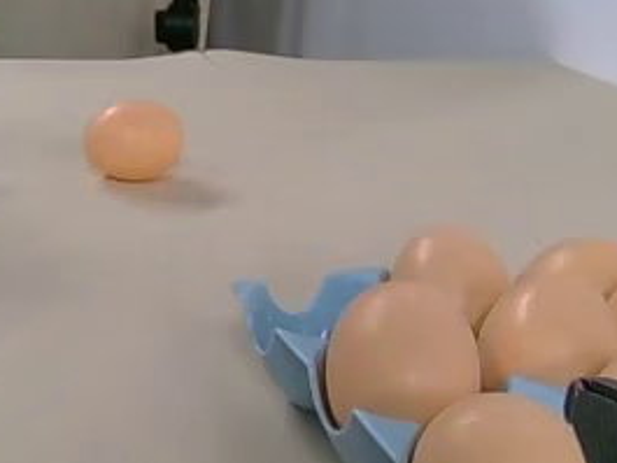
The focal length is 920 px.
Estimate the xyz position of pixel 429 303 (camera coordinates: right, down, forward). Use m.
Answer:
(0.034, 0.021, 0.266)

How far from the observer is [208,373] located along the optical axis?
0.31 m

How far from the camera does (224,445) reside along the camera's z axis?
0.27 metres

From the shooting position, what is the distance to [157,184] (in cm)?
49.3

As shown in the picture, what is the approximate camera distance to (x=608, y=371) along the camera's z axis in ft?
0.81

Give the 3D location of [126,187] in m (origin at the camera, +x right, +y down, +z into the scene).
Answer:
(-0.096, -0.023, 0.482)

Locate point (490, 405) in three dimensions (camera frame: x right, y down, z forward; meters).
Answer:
(0.044, 0.042, 0.225)

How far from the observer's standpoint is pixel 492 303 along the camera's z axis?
1.023 feet

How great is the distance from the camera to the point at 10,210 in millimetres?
427

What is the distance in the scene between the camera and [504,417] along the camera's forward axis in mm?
221

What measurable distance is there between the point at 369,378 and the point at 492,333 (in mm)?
50

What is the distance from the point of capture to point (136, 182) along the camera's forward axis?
48.8 centimetres

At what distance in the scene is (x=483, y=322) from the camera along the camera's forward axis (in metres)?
0.30
